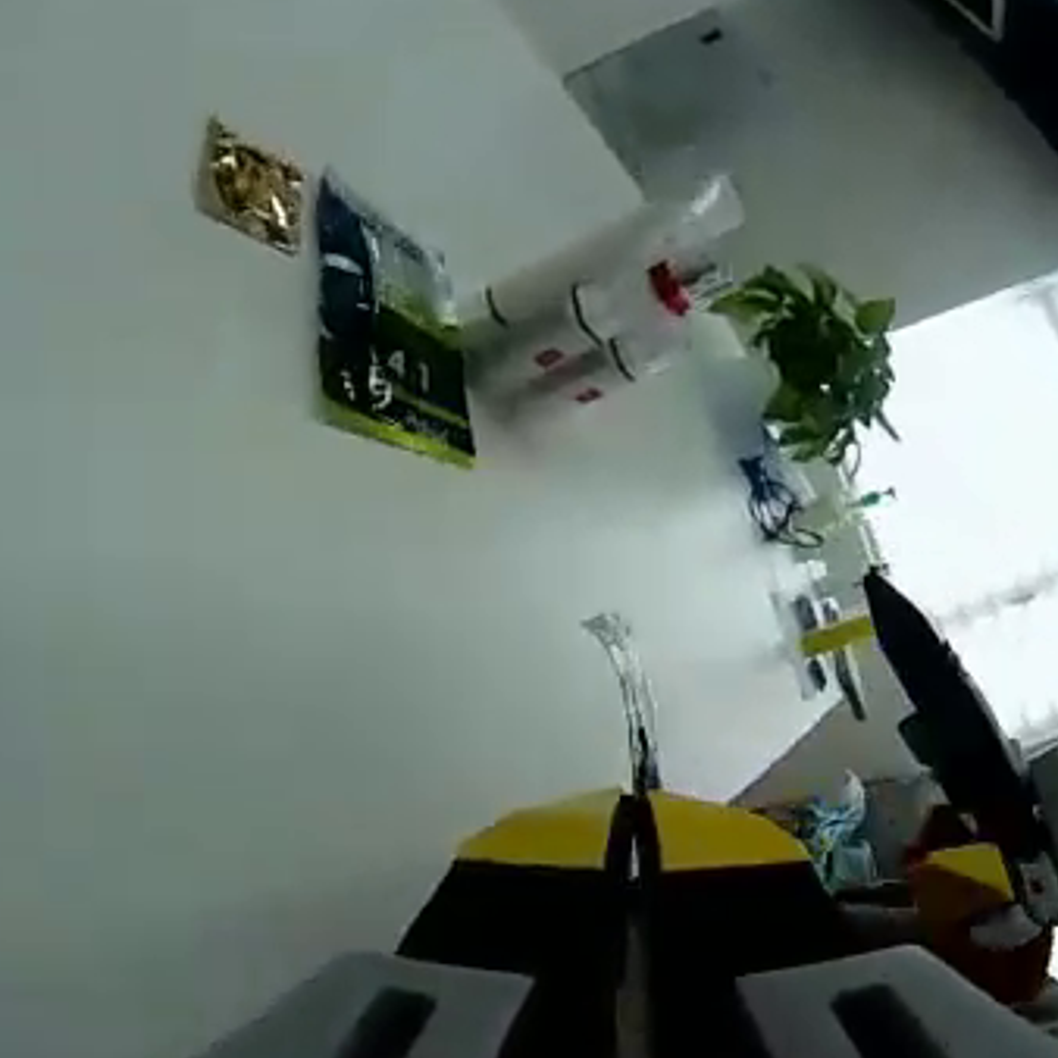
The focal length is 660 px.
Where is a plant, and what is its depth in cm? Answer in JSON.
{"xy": [824, 355], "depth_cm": 111.5}
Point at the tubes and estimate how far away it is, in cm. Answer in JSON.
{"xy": [596, 295], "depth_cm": 35.8}
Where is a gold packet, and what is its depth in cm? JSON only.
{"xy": [255, 189], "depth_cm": 24.8}
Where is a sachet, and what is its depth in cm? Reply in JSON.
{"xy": [383, 320], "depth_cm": 31.3}
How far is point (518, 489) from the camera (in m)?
0.39
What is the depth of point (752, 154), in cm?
280.8
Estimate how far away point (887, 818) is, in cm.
176.3
